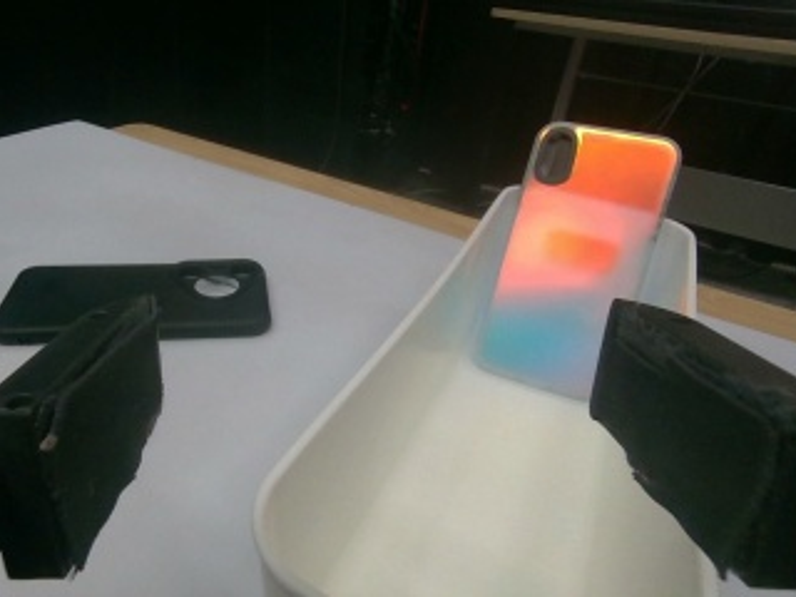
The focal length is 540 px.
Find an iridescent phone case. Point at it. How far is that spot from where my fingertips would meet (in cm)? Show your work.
Where the fingertips would meet: at (365, 328), depth ≈ 11.2 cm
Iridescent phone case: at (580, 254), depth ≈ 29.7 cm
Ahead = object depth - fingertip depth = 29.7 - 11.2 = 18.5 cm
Right of the fingertips ≈ 13.3 cm
Down from the fingertips ≈ -3.0 cm
Straight-line distance = √(ahead² + right² + down²) = √(18.5² + 13.3² + (-3.0)²) = 23.0 cm
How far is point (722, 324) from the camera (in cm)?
38.6
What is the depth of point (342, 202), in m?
0.51
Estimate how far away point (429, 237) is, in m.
0.47
